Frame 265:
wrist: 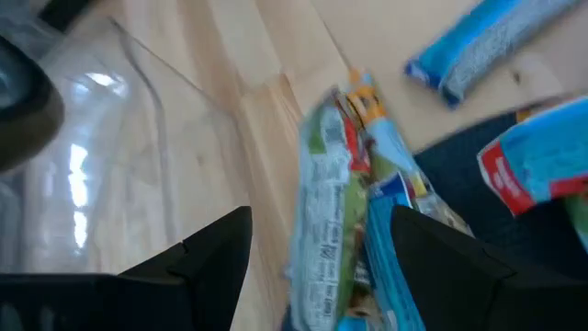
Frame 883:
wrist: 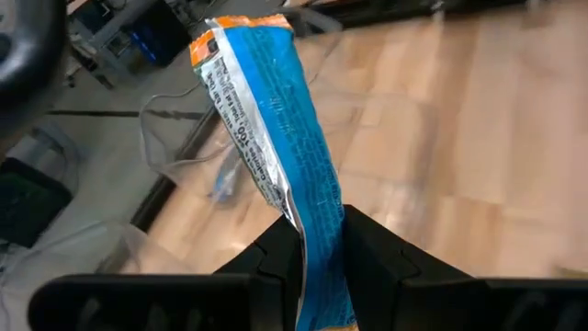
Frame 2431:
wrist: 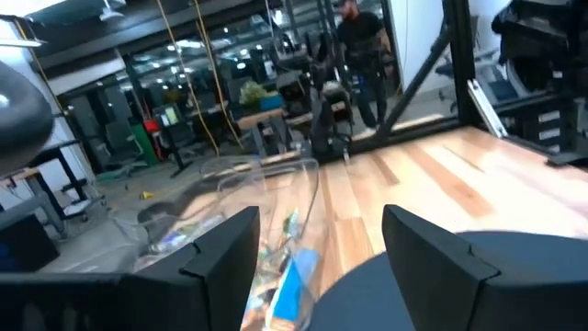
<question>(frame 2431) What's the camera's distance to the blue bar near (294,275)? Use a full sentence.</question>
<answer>The z-distance from the camera to the blue bar near (294,275) is 13.9 in.</answer>
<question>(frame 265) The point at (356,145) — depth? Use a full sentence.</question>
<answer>The point at (356,145) lies at roughly 5.8 in from the camera.</answer>
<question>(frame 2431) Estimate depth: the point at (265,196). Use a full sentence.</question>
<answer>Along the camera's viewing axis, the point at (265,196) is 26.0 in out.</answer>
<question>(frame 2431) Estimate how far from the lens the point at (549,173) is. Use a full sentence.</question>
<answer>The estimated depth of the point at (549,173) from the camera is 17.3 in.</answer>
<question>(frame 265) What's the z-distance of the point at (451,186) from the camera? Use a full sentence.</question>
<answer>The point at (451,186) lies at roughly 6.0 in from the camera.</answer>
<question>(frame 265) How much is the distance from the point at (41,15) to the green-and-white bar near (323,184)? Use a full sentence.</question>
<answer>The Euclidean distance from the point at (41,15) to the green-and-white bar near (323,184) measures 20.5 in.</answer>
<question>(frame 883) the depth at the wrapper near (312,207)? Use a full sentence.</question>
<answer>The wrapper near (312,207) is at a depth of 3.4 in.</answer>
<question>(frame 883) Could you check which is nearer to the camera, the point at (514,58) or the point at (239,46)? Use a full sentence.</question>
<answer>Looking at the point at (514,58) and the point at (239,46), what sits nearer the lens is the point at (239,46).</answer>
